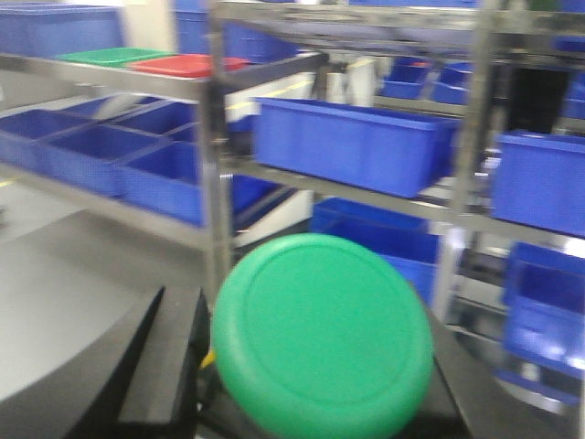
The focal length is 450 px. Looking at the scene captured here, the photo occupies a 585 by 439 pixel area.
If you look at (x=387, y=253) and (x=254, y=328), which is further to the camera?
(x=387, y=253)

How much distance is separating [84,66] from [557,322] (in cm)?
153.2

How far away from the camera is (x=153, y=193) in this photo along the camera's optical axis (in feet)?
5.14

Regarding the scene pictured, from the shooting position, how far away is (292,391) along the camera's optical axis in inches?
2.94

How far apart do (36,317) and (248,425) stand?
6.056 feet

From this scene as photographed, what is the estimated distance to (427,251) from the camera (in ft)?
5.07

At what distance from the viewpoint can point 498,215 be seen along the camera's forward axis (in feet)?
3.15

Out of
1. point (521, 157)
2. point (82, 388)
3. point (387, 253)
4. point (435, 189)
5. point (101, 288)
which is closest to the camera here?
point (82, 388)

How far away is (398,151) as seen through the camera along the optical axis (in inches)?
39.89

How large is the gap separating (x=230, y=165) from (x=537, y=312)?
90.4 cm

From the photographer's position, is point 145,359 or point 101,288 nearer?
point 145,359

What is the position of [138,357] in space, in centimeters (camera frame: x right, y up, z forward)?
(-2.7, -3.0, 8.6)

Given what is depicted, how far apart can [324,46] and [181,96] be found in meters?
0.58

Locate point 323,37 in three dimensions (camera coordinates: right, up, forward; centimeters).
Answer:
(12.4, 47.9, 134.7)

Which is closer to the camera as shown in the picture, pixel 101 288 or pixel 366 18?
pixel 366 18

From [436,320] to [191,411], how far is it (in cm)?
5.3

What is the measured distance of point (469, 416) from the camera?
71 millimetres

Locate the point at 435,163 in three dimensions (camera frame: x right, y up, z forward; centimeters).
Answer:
(36.4, 8.5, 106.9)

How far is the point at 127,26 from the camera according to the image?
180.9cm

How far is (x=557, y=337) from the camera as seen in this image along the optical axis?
1179 mm

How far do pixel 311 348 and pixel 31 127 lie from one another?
252.3cm

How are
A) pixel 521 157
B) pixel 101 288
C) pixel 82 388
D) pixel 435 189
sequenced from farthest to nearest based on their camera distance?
pixel 101 288 > pixel 435 189 > pixel 521 157 > pixel 82 388

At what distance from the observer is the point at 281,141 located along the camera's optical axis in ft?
3.84
